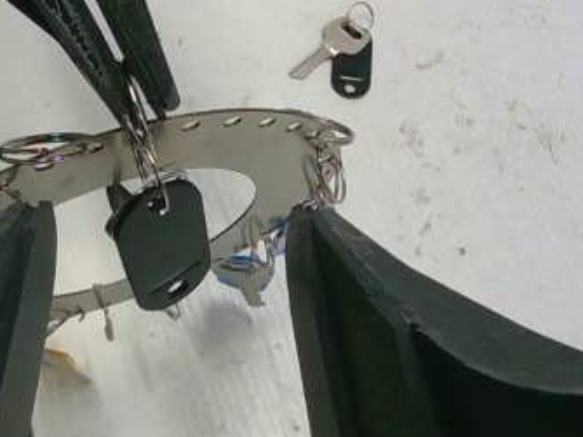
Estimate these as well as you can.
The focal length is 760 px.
Is a leftward sweep from the image centre the one that risks meeting the black tag located at 160,239?
=> yes
Say the black tag located at 160,239 is blown rightward. Does it drift toward the edge or the middle of the image?
=> the middle
Suppose the silver key located at 345,39 were placed in the black tag located at 160,239's spot. Would it appear larger in the camera image than it does now?
=> yes
